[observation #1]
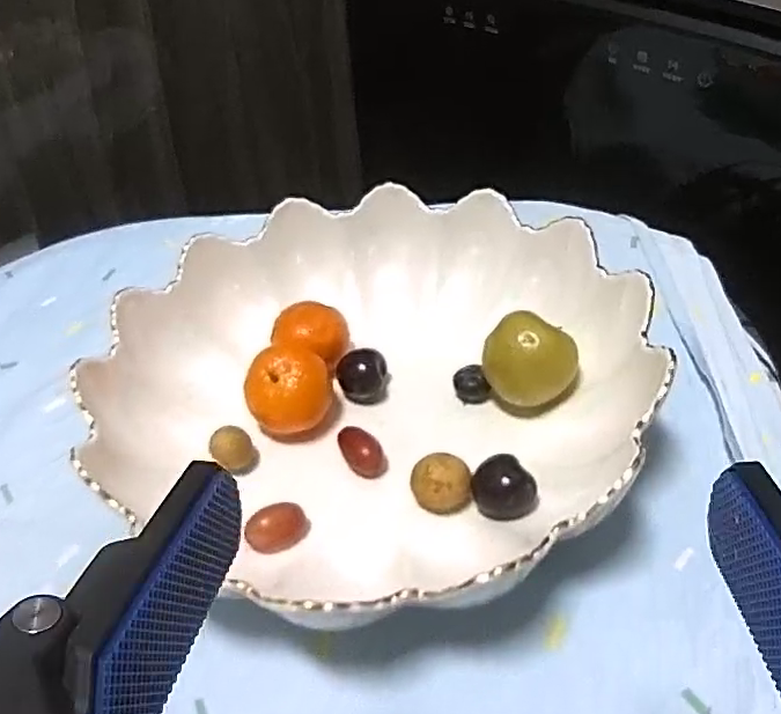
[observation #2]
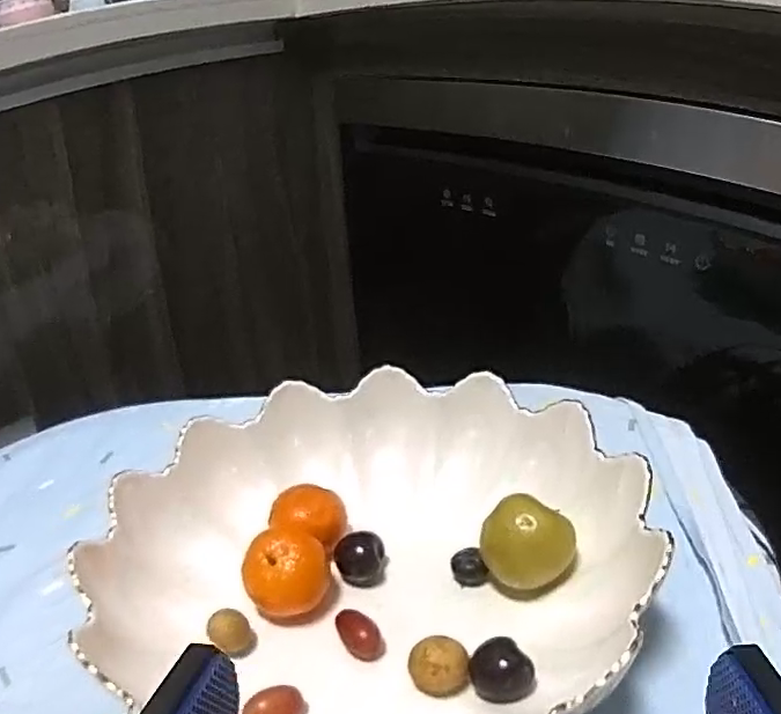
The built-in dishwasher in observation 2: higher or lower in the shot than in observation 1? lower
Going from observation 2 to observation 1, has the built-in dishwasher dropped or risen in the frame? risen
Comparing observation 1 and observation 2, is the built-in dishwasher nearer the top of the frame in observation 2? no
